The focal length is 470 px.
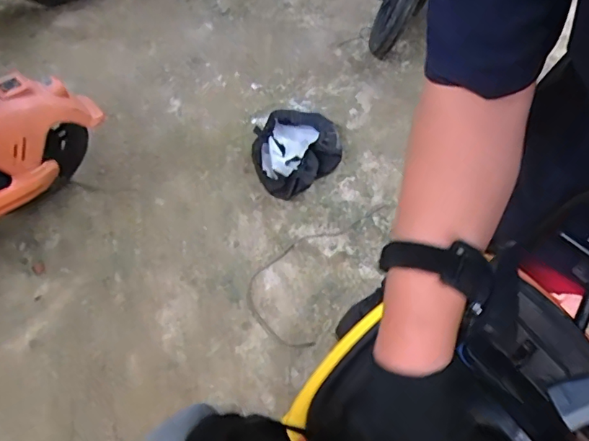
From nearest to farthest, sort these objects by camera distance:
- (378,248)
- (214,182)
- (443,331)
(443,331) < (378,248) < (214,182)

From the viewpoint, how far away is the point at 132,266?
1344mm

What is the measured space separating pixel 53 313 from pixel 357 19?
1643mm

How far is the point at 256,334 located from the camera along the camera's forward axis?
1.22m

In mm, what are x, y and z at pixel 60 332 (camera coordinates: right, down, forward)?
(-576, 275, 1232)

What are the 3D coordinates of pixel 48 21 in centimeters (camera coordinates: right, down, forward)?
(-97.3, -79.0, 189.8)

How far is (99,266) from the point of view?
4.401ft

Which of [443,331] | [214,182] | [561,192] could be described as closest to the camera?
[443,331]

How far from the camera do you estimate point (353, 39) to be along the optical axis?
195.0cm

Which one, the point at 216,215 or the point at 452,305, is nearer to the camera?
the point at 452,305

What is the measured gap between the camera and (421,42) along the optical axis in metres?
1.94

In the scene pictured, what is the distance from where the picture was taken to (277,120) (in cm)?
156.8

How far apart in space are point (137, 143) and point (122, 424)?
905 mm

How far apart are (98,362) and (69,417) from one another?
0.13 meters

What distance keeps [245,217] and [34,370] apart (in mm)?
644

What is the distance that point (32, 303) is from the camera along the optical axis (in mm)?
1286

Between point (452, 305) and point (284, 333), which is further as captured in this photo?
point (284, 333)

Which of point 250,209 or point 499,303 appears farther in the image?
point 250,209

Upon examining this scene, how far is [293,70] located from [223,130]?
1.353ft

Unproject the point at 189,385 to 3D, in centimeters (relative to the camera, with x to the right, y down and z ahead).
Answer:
(-24.1, 38.2, 114.7)

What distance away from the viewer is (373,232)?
137.5 centimetres

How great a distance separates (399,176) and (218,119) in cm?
68.1

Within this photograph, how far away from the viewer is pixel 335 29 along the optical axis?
78.53 inches
